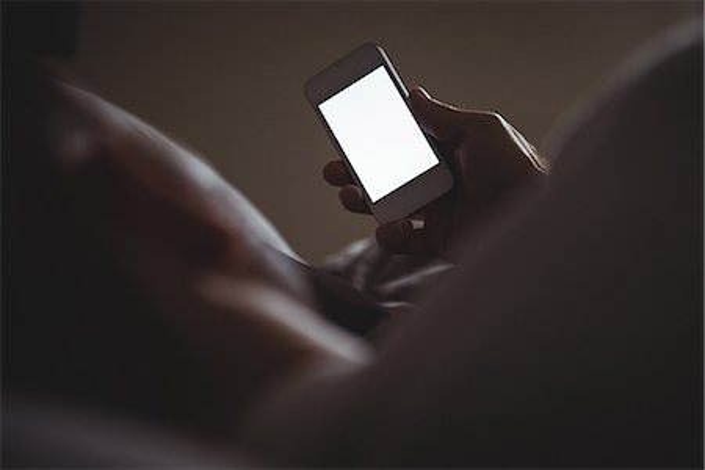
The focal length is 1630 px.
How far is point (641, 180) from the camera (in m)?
0.648
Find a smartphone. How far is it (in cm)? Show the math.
Pixel: (378, 133)
Endpoints: (339, 60), (419, 209)
Span in pixels = sqrt((419 - 339)^2 + (209 - 60)^2) = 169 px
Real span ≈ 11.3 cm
Depth = focal length * real span / span in pixels = 1630 * 11.3 / 169 = 109.0 cm
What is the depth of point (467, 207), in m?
1.027
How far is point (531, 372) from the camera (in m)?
0.648
